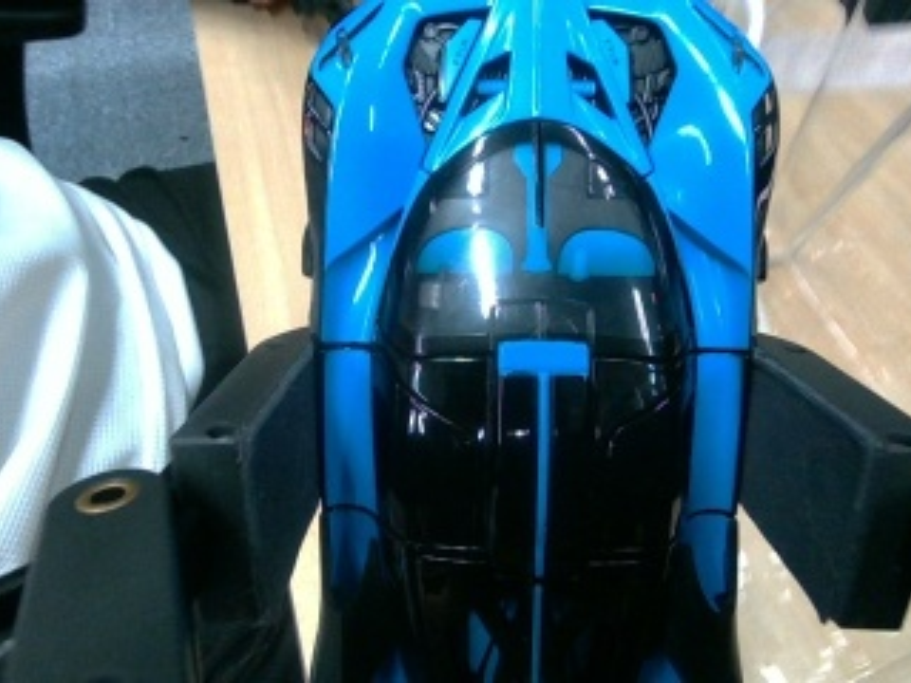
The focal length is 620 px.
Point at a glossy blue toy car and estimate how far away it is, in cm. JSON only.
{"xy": [542, 135], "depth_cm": 7.6}
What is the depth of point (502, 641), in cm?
7.5
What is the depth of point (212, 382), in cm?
34.8
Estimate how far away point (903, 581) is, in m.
0.065
